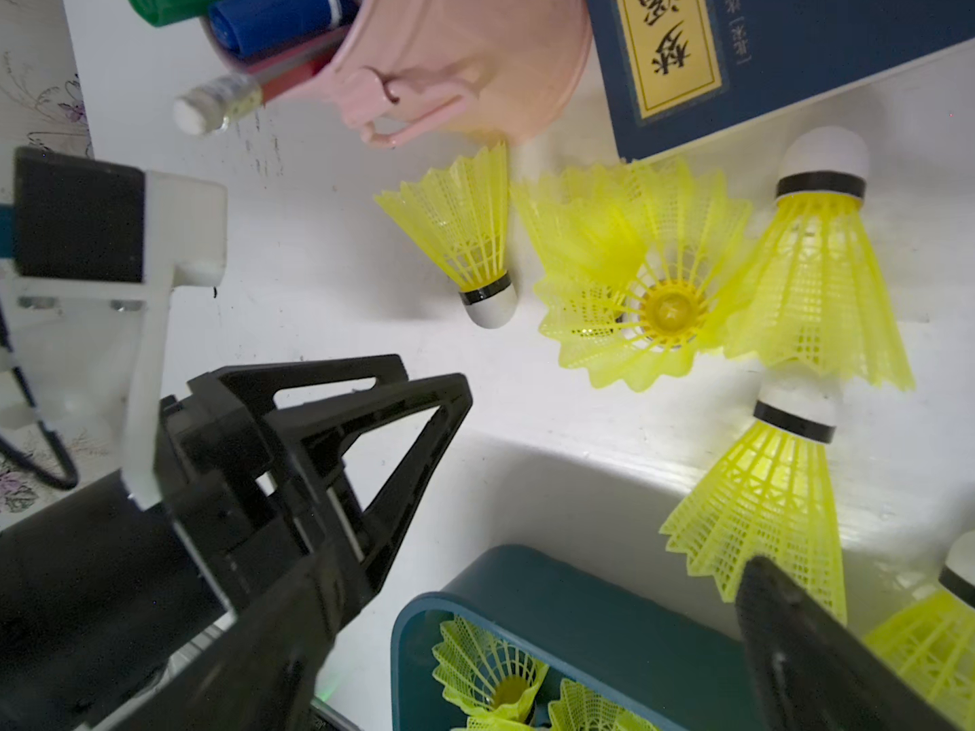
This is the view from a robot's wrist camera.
Prompt: what's the in-plane offset to the dark blue book at (787, 8) from the tool tip's line
A. 8.7cm left; 10.7cm down
B. 8.7cm right; 10.7cm up
C. 8.7cm right; 10.7cm down
D. 8.7cm left; 10.7cm up
Response: B

Prompt: what's the in-plane offset to the pink pen cup at (469, 22) from the tool tip's line
A. 1.8cm left; 10.2cm down
B. 1.8cm left; 10.2cm up
Response: B

Prompt: What's the remaining forward stroke to the pink pen cup at (469, 22)?
A. 5.3cm
B. 34.0cm
C. 18.4cm
D. 9.9cm
Response: D

Prompt: what depth is the dark blue book at (787, 8) at
A. 23.7cm
B. 9.9cm
C. 15.4cm
Response: C

